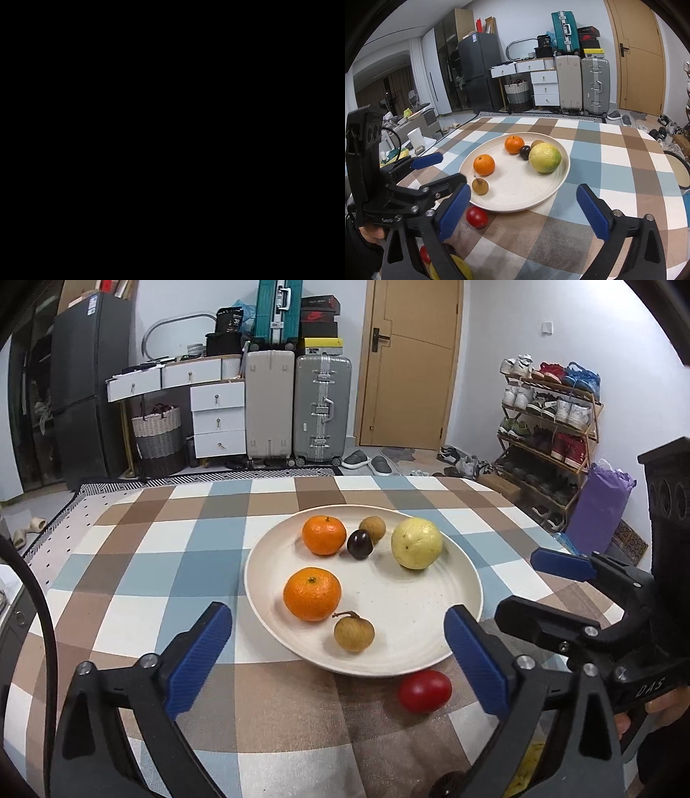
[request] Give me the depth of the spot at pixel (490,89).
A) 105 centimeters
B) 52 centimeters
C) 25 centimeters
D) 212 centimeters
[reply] D) 212 centimeters
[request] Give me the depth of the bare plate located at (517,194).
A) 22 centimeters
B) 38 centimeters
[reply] A) 22 centimeters
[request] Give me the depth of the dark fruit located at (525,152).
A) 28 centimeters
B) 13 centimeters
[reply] A) 28 centimeters
